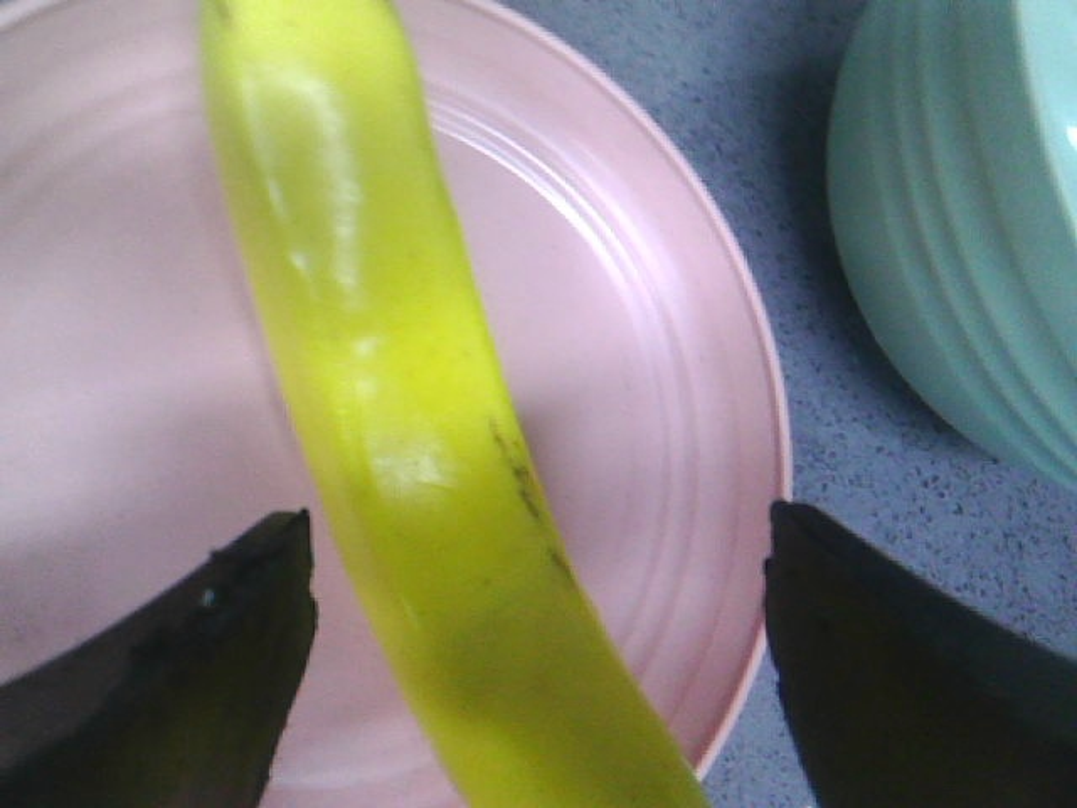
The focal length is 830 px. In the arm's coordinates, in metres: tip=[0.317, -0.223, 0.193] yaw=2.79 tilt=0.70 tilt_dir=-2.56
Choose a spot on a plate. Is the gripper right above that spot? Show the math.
Plate: at (147, 445)
Where the gripper would land: (458, 590)
Error right in the picture: about -0.047 m
Error up in the picture: about 0.024 m
Picture right, in the arm's axes = (cos(yaw), sin(yaw)) = (cos(2.79), sin(2.79)) = (-0.939, 0.344)
Picture up, in the arm's axes = (-sin(yaw), cos(yaw)) = (-0.344, -0.939)
Move = error right * picture right + error up * picture up = -0.047 * (-0.939, 0.344) + 0.024 * (-0.344, -0.939) = (0.036, -0.039) m
Target = tip + move = (0.317, -0.223) + (0.036, -0.039) = (0.353, -0.262) m
Distance to move = sqrt(0.036^2 + (-0.039)^2) = 0.053 m
Lined up (within 0.02 m)? 0.053 >= 0.02, so no
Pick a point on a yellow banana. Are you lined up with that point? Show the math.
Yellow banana: at (535, 719)
Where the gripper would land: (458, 590)
Error right in the picture: about 0.014 m
Error up in the picture: about -0.020 m
Picture right, in the arm's axes = (cos(yaw), sin(yaw)) = (cos(2.79), sin(2.79)) = (-0.939, 0.344)
Picture up, in the arm's axes = (-sin(yaw), cos(yaw)) = (-0.344, -0.939)
Move = error right * picture right + error up * picture up = 0.014 * (-0.939, 0.344) + (-0.020) * (-0.344, -0.939) = (-0.006, 0.024) m
Target = tip + move = (0.317, -0.223) + (-0.006, 0.024) = (0.311, -0.199) m
Distance to move = sqrt((-0.006)^2 + 0.024^2) = 0.025 m
Lined up (within 0.02 m)? 0.025 >= 0.02, so no
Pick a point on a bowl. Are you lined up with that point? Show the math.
Bowl: at (951, 150)
Where the gripper would land: (458, 590)
Error right in the picture: about 0.089 m
Error up in the picture: about 0.088 m
Picture right, in the arm's axes = (cos(yaw), sin(yaw)) = (cos(2.79), sin(2.79)) = (-0.939, 0.344)
Picture up, in the arm's axes = (-sin(yaw), cos(yaw)) = (-0.344, -0.939)
Move = error right * picture right + error up * picture up = 0.089 * (-0.939, 0.344) + 0.088 * (-0.344, -0.939) = (-0.114, -0.052) m
Target = tip + move = (0.317, -0.223) + (-0.114, -0.052) = (0.203, -0.275) m
Distance to move = sqrt((-0.114)^2 + (-0.052)^2) = 0.125 m
Lined up (within 0.02 m)? 0.125 >= 0.02, so no
